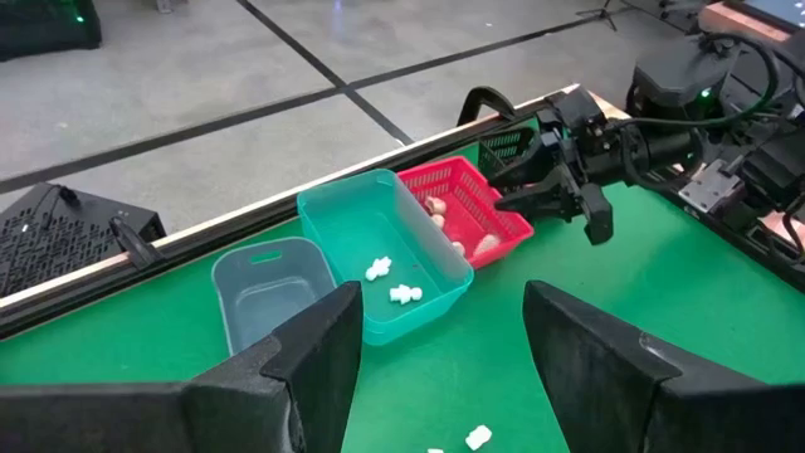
In which horizontal direction in the image should the gripper be moved to increase its clearance from the teal bin located at (367,222)?
a) right
b) left
Answer: a
Can you tell me which way the gripper should slide sideways to line up with the grey bin located at (272,277)?
a) right
b) left
Answer: b
